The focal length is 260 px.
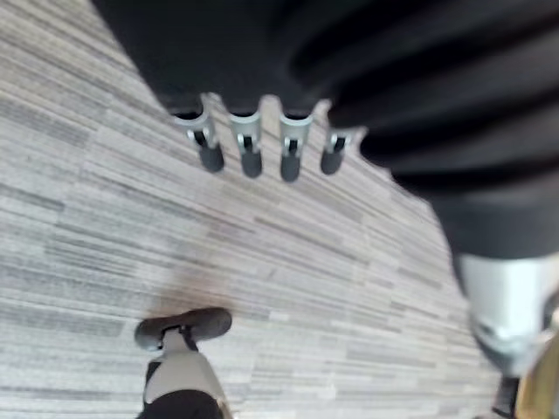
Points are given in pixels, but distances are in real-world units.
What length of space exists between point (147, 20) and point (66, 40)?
0.56 meters

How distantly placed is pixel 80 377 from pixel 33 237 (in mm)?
272

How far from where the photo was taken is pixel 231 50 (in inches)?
4.33

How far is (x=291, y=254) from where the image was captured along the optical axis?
2.518 feet

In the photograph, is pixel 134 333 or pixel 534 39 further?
pixel 134 333

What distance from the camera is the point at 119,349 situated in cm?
52.9

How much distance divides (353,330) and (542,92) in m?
0.97

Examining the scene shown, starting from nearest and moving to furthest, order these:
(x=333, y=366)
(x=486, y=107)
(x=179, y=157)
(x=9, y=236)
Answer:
(x=486, y=107) → (x=9, y=236) → (x=179, y=157) → (x=333, y=366)

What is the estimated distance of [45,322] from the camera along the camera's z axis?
462 mm

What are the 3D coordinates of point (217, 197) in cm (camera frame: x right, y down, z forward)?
(-16.7, -4.8, 63.0)

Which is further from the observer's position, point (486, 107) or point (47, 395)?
point (47, 395)

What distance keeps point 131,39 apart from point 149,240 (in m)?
0.53

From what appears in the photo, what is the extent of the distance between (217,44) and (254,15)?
19mm

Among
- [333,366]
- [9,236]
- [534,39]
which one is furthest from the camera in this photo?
[333,366]

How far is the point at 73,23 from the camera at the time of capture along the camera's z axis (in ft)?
1.52

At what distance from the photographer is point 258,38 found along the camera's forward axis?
105mm

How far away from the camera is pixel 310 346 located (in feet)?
2.71

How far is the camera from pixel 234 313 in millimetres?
671

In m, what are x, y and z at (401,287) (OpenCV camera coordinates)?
(0.488, 0.298, 1.130)

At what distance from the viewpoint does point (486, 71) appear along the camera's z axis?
3.36 inches

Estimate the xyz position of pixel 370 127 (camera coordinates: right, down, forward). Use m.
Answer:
(0.037, -0.040, 0.116)

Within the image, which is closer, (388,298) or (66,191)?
(66,191)

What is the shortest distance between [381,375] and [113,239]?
1.08 m
